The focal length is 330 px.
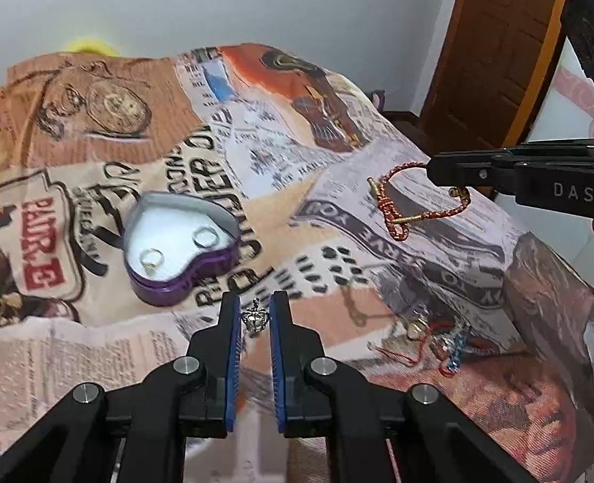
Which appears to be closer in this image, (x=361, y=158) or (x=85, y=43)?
(x=361, y=158)

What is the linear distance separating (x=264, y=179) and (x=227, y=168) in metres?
0.047

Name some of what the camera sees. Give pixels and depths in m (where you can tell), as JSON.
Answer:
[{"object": "purple heart-shaped tin", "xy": [181, 244], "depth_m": 0.255}, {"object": "wooden door", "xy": [518, 4]}, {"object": "bracelet", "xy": [390, 207]}, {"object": "small silver crown ring", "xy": [256, 318]}]

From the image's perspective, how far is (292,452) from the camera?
0.459 feet

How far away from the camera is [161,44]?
1.100 metres

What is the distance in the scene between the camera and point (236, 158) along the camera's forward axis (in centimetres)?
38.7

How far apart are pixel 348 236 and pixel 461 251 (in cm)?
13.0

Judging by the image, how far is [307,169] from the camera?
35.7 cm

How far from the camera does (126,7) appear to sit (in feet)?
2.971

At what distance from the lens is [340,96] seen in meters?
0.645

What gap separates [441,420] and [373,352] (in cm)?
13.7

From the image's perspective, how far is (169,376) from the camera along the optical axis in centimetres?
7.1

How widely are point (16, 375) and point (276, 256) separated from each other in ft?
0.746

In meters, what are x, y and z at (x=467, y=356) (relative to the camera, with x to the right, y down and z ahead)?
(0.115, 0.077, 0.188)

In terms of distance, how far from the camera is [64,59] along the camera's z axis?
427 mm

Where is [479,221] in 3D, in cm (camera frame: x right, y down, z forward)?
(22.6, -2.0, 35.9)

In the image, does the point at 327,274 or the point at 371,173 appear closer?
the point at 327,274
